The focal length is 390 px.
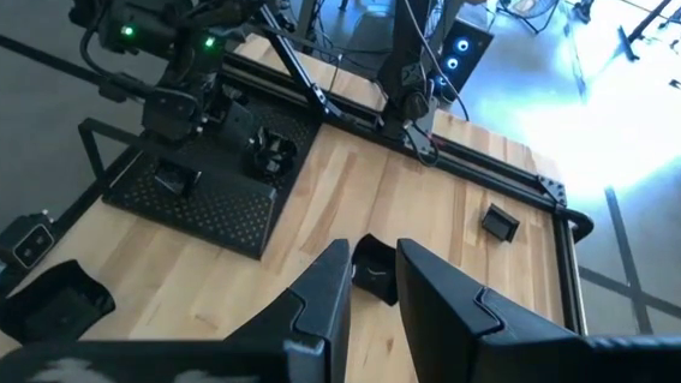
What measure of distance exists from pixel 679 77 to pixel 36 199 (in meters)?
5.020

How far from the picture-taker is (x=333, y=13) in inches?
105.18

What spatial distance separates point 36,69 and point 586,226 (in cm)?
213.7

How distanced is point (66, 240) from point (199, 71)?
0.276 m

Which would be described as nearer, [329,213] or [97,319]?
[97,319]

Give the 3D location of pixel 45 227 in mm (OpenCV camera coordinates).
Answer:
(-350, 43, 463)

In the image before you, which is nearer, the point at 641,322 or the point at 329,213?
the point at 329,213

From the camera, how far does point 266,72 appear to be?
771 mm

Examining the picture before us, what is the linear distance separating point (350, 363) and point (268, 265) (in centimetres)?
17.0

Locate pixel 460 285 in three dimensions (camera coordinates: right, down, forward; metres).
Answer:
(0.024, 0.019, 0.078)

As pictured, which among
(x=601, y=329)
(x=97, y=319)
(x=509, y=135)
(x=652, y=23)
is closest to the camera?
(x=97, y=319)

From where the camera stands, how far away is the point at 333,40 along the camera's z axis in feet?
8.077

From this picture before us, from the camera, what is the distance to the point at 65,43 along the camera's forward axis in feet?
6.079

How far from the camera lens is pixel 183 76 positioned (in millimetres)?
462

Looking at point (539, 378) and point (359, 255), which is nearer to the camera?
point (539, 378)

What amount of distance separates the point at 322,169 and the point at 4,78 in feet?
5.637

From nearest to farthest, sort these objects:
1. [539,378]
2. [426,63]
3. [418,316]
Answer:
[539,378] → [418,316] → [426,63]

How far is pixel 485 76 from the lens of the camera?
2821 millimetres

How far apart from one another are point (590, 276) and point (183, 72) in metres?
2.059

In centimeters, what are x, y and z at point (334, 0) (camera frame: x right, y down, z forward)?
(-4.2, -136.3, 279.0)

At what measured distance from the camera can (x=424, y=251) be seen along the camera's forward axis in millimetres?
98

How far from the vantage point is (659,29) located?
4.033m

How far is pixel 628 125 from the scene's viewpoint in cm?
295.2
